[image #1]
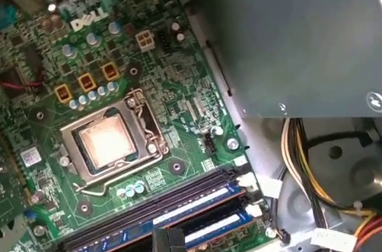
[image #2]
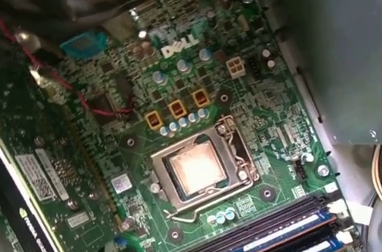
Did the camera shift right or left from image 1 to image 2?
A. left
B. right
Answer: A. left
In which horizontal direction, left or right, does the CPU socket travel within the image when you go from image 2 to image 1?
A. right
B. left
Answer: B. left
